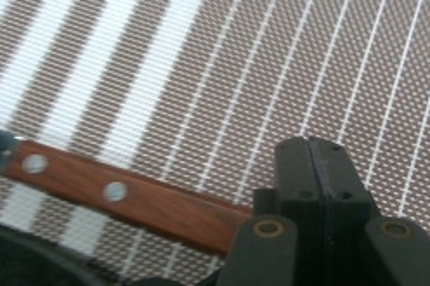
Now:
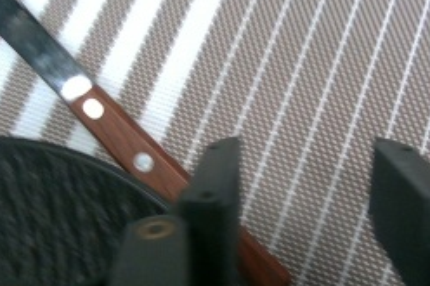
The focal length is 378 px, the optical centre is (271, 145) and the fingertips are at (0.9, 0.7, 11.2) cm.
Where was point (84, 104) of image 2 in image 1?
[21, 164]
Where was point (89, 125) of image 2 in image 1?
[33, 180]
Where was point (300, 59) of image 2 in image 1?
[273, 101]
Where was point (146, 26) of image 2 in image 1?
[93, 82]
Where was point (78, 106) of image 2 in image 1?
[14, 168]
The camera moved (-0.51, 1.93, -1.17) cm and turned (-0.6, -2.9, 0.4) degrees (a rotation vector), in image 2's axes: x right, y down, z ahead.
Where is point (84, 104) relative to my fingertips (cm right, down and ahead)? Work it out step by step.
In image 1: (21, 164)
Lens distortion: small
With the camera's turn undone = (21, 164) rotated by (0.6, 2.9, -0.4) degrees = (48, 161)
Shift in y = 161 - 104 = 57 px
Pixels from centre = 161 - 145 = 16 px
Depth = (focal length * move down - pixels from centre * move ahead) / shift = (378 * 1.93 - 16 * (-1.17)) / 57 = (729.54 - (-18.72)) / 57 = 748.26 / 57 = 13.1 cm
Right of the camera = (x - centre x) * depth / focal length = (84 - 271) * 13.1 / 378 = -6.5 cm
Down from the camera = (y - centre y) * depth / focal length = (104 - 145) * 13.1 / 378 = -1.4 cm
Offset = (right, down, depth) - fingertips = (-6.5, -1.4, 13.1) - (0.9, 0.7, 11.2) = (-7.4, -2.1, 1.9) cm
Between the fingers? no
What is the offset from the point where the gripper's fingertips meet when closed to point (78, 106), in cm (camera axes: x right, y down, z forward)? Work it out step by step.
In image 1: (14, 168)
Lens distortion: small
With the camera's turn undone = (14, 168) rotated by (0.6, 2.9, -0.4) degrees = (41, 165)
Shift in y = 165 - 106 = 59 px
Pixels from centre = 165 - 145 = 20 px
Depth = (focal length * move down - pixels from centre * move ahead) / shift = (378 * 1.93 - 20 * (-1.17)) / 59 = (729.54 - (-23.4)) / 59 = 752.94 / 59 = 12.8 cm
Right of the camera = (x - centre x) * depth / focal length = (78 - 271) * 12.8 / 378 = -6.5 cm
Down from the camera = (y - centre y) * depth / focal length = (106 - 145) * 12.8 / 378 = -1.3 cm
Offset = (right, down, depth) - fingertips = (-6.5, -1.3, 12.8) - (0.9, 0.7, 11.2) = (-7.4, -2.0, 1.6) cm
Between the fingers? no
